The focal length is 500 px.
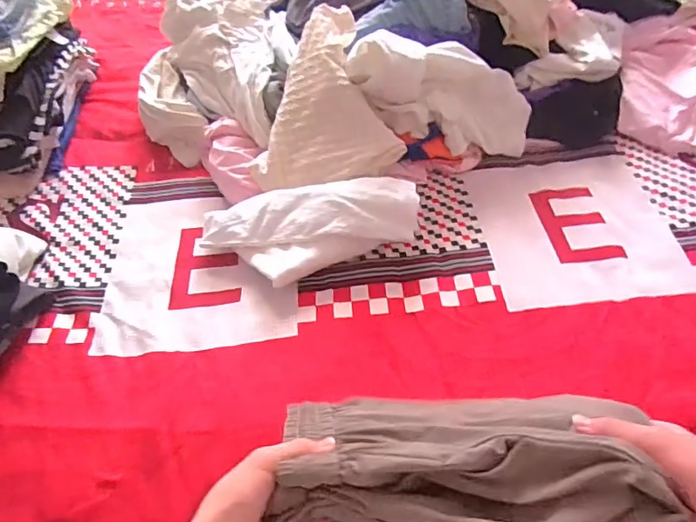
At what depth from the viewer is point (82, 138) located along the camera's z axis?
37.53 inches

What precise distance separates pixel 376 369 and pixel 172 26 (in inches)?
31.34

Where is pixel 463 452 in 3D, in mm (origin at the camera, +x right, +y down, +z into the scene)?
(83, 139, 367)

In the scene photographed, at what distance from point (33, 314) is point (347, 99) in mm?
576

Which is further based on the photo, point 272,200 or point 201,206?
point 201,206

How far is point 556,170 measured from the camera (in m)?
0.907

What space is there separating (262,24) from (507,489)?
2.952 ft

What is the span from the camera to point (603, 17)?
1.019m

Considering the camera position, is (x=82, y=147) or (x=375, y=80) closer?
(x=375, y=80)

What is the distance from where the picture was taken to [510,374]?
2.159 feet

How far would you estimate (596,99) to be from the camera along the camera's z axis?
0.930 meters

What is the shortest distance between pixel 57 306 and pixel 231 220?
28.9cm

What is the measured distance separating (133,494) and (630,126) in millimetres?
1002

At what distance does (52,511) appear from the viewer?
0.535 metres

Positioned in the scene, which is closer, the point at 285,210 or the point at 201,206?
the point at 285,210

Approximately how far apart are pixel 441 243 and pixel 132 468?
0.535 meters

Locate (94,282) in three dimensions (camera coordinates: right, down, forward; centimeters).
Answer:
(-39.2, 3.3, 75.6)

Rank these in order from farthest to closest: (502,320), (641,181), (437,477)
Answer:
(641,181) > (502,320) > (437,477)

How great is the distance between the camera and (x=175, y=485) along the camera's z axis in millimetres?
583

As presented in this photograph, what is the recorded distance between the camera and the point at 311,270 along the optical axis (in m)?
0.729

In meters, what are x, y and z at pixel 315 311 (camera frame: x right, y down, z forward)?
(-0.047, 0.073, 0.721)

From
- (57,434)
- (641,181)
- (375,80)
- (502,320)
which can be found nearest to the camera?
(57,434)

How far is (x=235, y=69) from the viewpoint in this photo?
884 millimetres
